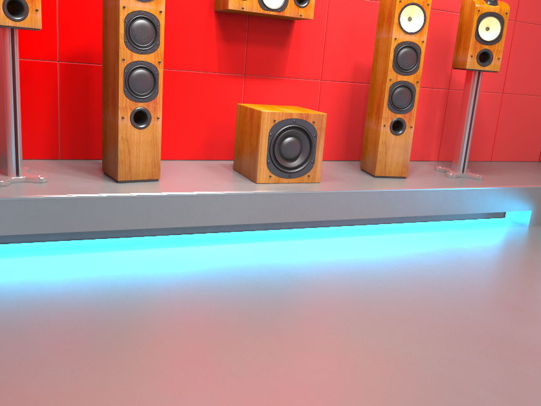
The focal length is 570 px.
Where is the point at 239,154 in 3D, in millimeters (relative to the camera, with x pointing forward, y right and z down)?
(3065, -166, -258)

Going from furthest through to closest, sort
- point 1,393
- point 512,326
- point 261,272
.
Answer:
1. point 261,272
2. point 512,326
3. point 1,393

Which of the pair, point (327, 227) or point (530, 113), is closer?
point (327, 227)

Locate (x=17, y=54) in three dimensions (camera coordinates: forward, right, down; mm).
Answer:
(2406, -1040, -610)

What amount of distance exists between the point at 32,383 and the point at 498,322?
155cm

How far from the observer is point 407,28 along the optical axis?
3.08m

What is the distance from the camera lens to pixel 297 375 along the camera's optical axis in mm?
1612

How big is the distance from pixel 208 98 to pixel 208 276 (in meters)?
1.34

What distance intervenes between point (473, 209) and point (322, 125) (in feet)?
3.40

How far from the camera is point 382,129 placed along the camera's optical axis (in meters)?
3.19

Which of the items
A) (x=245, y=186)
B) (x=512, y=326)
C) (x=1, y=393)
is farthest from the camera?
(x=245, y=186)

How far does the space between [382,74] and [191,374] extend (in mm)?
2157

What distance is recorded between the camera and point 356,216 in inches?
115

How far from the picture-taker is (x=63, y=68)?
2.95m

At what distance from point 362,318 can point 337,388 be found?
0.48 meters

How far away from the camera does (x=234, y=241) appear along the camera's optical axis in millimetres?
2747

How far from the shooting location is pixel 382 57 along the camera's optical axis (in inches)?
125

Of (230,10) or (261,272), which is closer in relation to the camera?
(261,272)

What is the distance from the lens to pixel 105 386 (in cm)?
150

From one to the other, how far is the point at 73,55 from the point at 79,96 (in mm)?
204

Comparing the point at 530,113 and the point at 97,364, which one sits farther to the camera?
the point at 530,113

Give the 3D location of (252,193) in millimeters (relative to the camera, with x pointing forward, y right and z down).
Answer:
(2660, -82, -42)

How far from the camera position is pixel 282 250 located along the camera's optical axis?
8.73 feet
